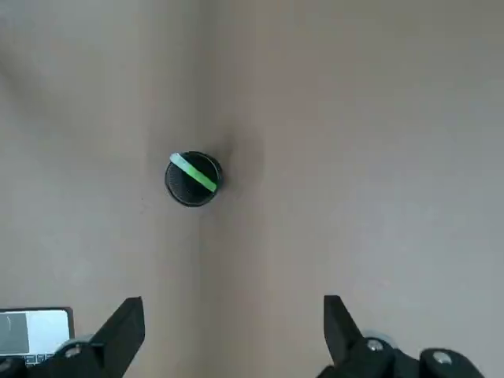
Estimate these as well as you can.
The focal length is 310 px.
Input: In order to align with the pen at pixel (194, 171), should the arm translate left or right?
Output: Easy: left.
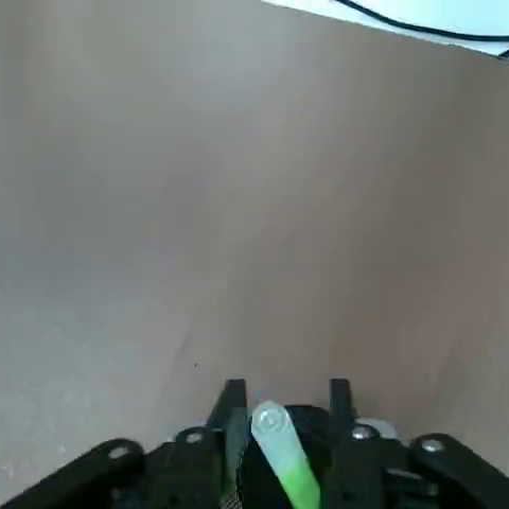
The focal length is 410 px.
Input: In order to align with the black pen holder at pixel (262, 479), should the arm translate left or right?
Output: Easy: left.
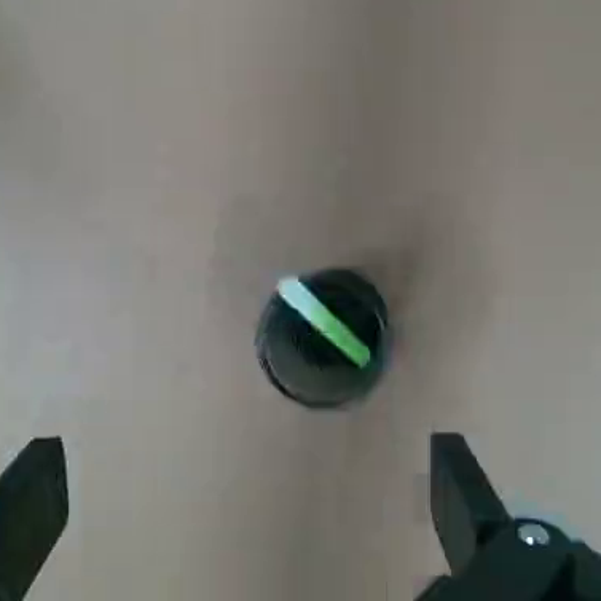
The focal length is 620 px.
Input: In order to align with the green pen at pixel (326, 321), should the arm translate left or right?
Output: Easy: right.
